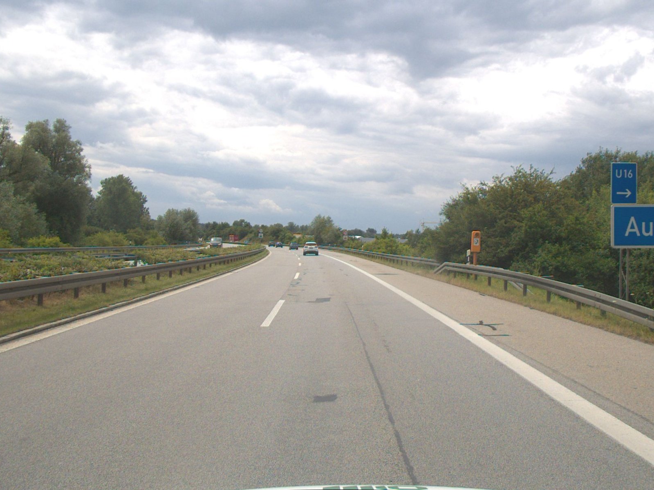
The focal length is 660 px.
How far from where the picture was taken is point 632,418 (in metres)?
5.77

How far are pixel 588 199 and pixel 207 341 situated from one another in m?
32.5

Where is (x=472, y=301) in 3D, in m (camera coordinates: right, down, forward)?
(3.97, 1.48, 17.97)

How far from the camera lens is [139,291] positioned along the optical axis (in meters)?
19.6

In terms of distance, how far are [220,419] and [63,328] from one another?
7.62 m

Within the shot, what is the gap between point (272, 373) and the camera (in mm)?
7918

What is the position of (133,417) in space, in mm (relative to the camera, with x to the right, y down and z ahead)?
(-1754, 1494, 6034)

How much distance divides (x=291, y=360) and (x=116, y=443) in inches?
150

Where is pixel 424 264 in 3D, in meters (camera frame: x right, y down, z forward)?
(5.84, 1.14, 39.31)

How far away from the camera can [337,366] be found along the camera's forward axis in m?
8.50

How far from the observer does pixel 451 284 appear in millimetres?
25395

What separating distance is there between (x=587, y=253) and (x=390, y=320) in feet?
58.7

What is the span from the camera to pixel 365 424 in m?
5.80

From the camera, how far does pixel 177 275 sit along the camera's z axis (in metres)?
27.9

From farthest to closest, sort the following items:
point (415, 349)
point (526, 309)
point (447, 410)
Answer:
point (526, 309), point (415, 349), point (447, 410)

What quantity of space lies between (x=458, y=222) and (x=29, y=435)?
96.4 feet

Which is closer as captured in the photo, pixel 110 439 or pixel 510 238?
pixel 110 439

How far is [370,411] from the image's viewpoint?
239 inches

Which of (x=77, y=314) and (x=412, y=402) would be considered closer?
(x=412, y=402)

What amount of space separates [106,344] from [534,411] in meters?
6.99

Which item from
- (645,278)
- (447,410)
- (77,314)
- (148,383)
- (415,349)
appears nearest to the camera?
(447,410)

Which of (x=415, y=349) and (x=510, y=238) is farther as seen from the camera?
(x=510, y=238)

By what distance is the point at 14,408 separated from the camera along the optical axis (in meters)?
6.31
